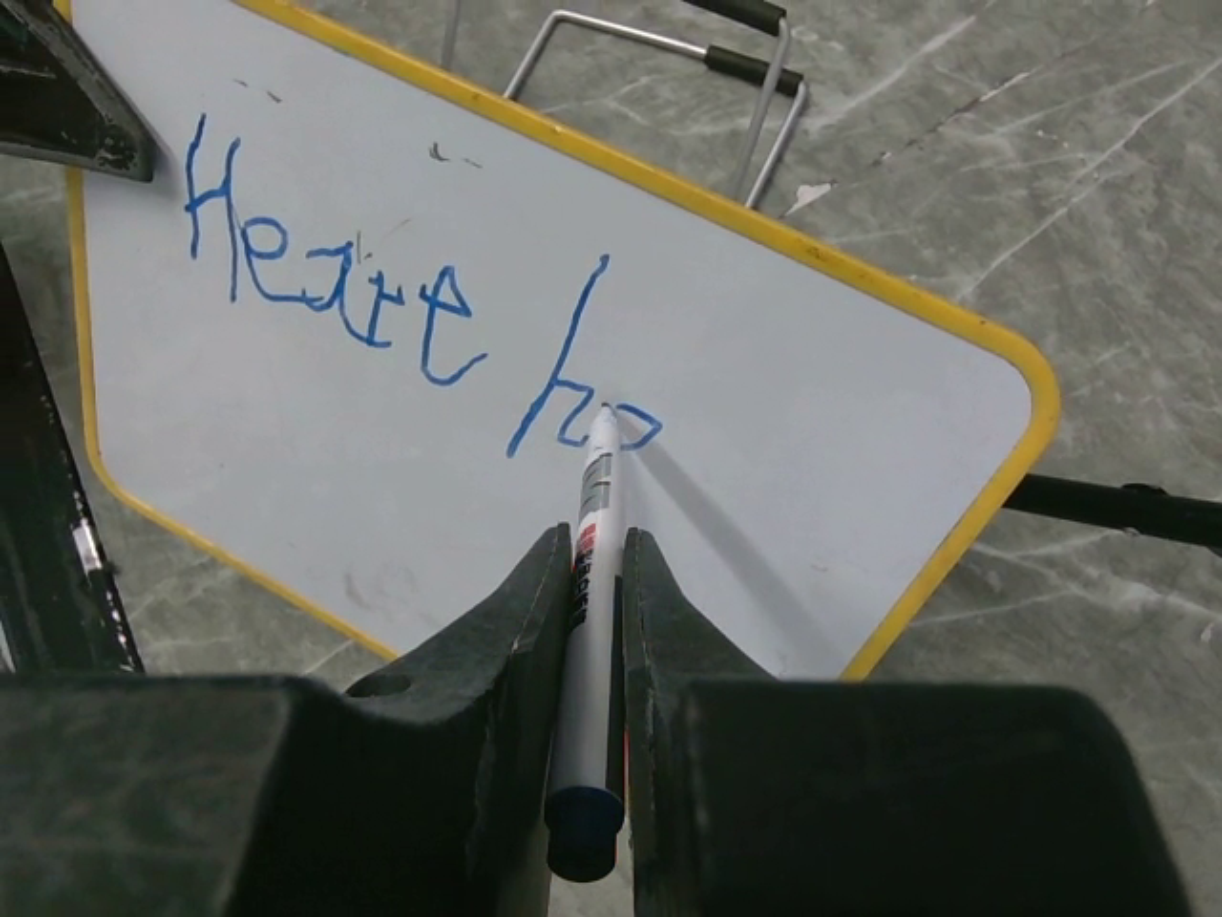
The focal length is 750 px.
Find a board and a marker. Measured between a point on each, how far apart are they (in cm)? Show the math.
Board: pixel (375, 295), depth ≈ 22.4 cm
Marker: pixel (583, 810), depth ≈ 9.0 cm
Gap in the image plane ≈ 11.5 cm
Depth gap = 22.4 - 9.0 = 13.4 cm
Straight-line distance = √(gap in the image plane² + depth gap²) = √(11.5² + 13.4²) = 17.7 cm
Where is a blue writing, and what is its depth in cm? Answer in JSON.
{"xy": [447, 281], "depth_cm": 21.4}
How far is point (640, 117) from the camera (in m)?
0.398
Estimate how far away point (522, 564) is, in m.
0.126
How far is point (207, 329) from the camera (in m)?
0.253
